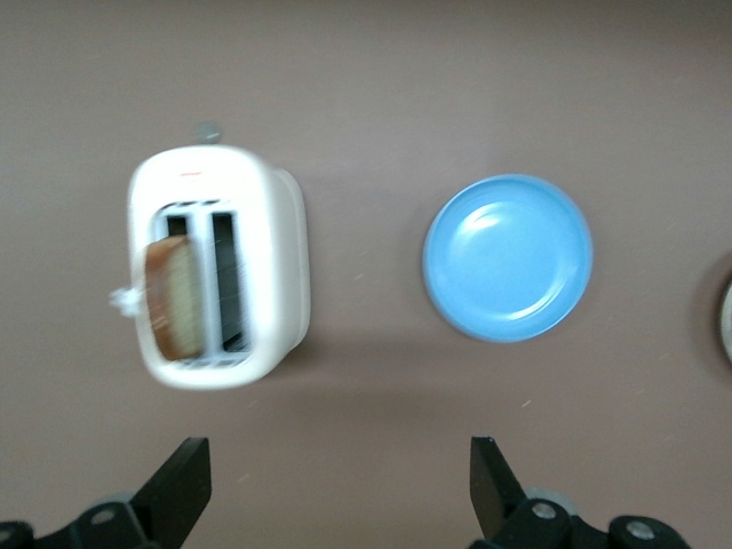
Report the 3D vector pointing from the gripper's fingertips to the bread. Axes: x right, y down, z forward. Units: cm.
(-14.7, -7.5, 18.8)
